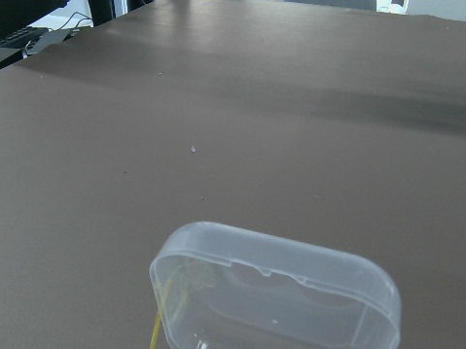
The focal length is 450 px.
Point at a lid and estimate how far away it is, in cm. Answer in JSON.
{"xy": [289, 316], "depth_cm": 23.4}
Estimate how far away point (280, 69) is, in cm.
71.1
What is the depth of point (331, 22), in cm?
91.2
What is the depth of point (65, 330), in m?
0.32
